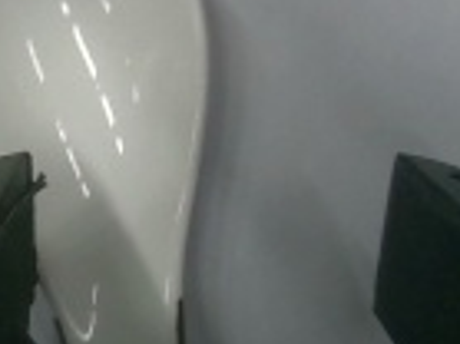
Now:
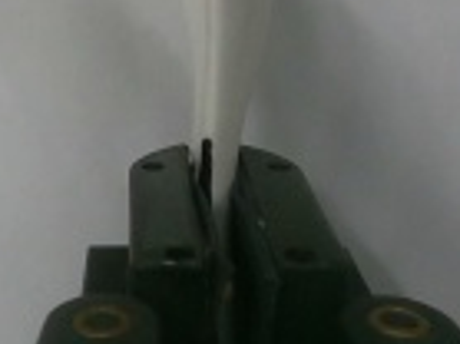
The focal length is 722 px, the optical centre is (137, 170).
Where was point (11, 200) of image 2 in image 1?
[71, 169]
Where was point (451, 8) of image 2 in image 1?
out of view
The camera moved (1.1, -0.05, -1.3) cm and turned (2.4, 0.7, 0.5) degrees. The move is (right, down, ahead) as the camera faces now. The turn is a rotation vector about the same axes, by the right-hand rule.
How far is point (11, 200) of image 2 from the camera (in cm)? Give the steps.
Match in image 1: (71, 169)
Lens distortion: small
Corrected for the turn = (71, 169) rotated by (-2.4, -0.7, -0.5) degrees = (62, 200)
Parallax in x = 62 − 11 = 51 px
Pixels from centre = 62 − 137 = -75 px
Depth = (focal length × move right − pixels from centre × move ahead) ÷ parallax = (722 × 1.1 − (-75) × (-1.3)) ÷ 51 = (794.2 − 97.5) ÷ 51 = 696.7 ÷ 51 = 13.7 cm
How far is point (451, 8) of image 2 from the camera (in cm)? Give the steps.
Match in image 1: out of view, so can't triangulate
Depth by eye ≈ 13.9 cm
